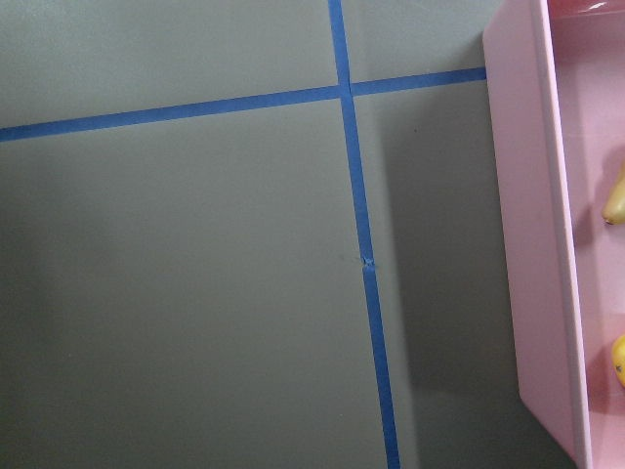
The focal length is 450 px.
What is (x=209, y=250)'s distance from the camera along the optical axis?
357mm

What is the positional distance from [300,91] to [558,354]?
0.840 feet

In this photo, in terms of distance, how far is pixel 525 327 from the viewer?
32.9cm

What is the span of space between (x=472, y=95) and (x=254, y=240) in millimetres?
205

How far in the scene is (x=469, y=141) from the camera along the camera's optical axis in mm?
356

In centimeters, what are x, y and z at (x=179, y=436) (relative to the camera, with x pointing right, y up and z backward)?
(-10.7, -15.9, -36.2)

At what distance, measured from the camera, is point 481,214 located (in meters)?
0.358

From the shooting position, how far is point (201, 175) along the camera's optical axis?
35.4cm

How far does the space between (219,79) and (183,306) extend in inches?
7.05

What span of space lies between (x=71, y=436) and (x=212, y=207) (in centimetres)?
21.5

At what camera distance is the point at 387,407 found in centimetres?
36.2

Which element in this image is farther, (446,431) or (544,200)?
(446,431)

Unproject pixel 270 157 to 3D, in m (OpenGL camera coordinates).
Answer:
(-0.033, 0.062, -0.354)

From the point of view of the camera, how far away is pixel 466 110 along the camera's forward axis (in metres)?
0.355

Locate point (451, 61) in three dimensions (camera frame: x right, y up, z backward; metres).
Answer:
(0.108, 0.137, -0.353)

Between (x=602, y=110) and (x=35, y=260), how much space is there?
1.503 ft

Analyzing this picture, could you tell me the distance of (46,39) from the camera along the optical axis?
349 mm

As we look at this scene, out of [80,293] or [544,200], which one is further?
[80,293]

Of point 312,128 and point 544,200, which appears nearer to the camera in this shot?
point 544,200

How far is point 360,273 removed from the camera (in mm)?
359

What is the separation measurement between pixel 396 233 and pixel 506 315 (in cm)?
10.9
